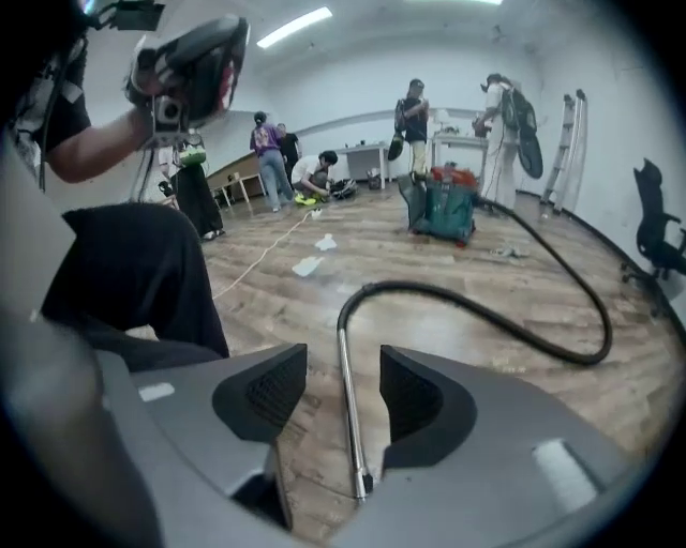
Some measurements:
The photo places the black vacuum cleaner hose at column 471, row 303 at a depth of 49.5 centimeters.
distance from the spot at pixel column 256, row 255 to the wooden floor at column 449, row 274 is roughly 120.0 centimeters
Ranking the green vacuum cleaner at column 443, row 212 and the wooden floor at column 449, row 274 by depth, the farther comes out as the green vacuum cleaner.
